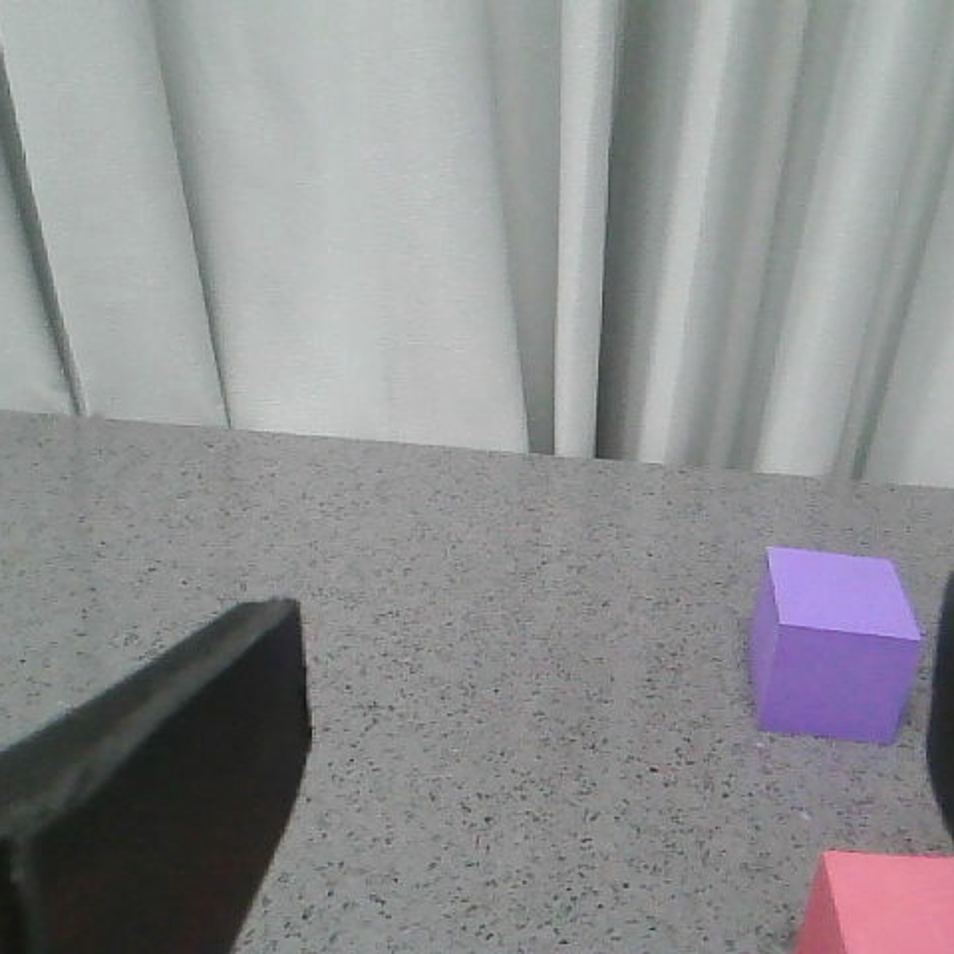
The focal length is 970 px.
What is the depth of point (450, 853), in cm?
36.8
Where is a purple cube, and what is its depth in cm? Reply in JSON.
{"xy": [837, 640], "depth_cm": 41.5}
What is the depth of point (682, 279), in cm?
62.0
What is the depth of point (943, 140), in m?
0.614
